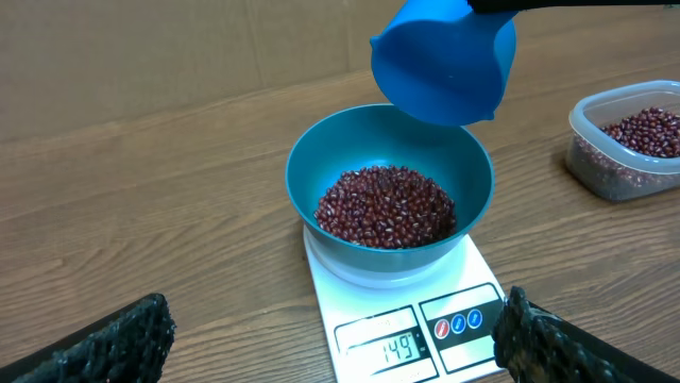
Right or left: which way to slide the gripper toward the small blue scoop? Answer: Right.
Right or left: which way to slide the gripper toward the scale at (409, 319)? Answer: Right.
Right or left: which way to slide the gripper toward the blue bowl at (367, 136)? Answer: Right.
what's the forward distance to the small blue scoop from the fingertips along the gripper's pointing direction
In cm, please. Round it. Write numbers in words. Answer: Fourteen centimetres.
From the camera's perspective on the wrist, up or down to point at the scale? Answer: Down.
